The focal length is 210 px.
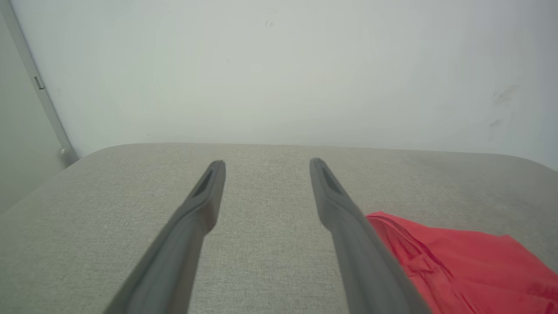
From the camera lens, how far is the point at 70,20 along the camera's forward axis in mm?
534

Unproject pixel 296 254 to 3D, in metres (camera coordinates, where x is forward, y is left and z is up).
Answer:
(0.243, -0.022, -0.121)

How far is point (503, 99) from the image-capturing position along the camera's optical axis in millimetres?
636

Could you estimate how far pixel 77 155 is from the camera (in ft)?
2.38

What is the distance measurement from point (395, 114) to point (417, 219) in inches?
17.75

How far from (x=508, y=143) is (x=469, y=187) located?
23.28 inches

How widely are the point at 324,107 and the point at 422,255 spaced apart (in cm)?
48.7

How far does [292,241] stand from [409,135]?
61.8cm

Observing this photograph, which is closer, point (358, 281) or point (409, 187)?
point (358, 281)

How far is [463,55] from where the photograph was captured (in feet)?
1.91

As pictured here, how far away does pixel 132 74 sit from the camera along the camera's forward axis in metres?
0.60

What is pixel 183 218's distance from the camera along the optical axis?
0.228ft

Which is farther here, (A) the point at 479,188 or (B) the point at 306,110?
(B) the point at 306,110

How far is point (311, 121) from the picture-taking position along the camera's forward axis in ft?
2.18

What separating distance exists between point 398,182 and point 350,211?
35.3 cm

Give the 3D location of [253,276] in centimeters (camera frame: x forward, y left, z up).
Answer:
(22.0, 2.6, -13.3)

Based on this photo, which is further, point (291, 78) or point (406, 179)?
point (291, 78)

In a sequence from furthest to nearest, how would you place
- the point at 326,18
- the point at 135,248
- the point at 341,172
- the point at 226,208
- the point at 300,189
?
the point at 326,18 > the point at 341,172 > the point at 300,189 > the point at 226,208 > the point at 135,248

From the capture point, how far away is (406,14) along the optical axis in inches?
21.19

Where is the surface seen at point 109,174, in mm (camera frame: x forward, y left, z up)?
(373, 300, -46)

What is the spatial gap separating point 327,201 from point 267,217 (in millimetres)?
224

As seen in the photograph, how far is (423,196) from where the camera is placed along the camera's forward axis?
336 millimetres

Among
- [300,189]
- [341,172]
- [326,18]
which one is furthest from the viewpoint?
[326,18]
